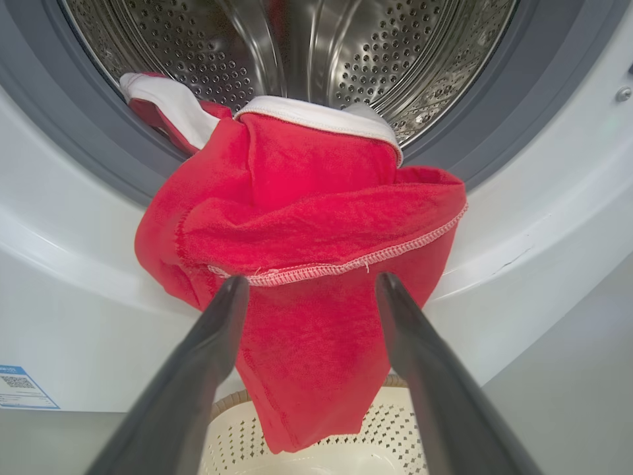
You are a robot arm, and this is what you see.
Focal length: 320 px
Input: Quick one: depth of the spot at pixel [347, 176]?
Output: approx. 19.7 centimeters
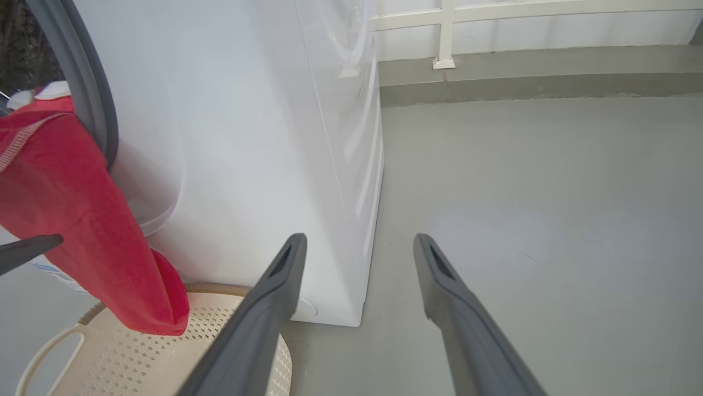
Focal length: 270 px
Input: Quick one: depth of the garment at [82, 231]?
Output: approx. 21.1 centimeters
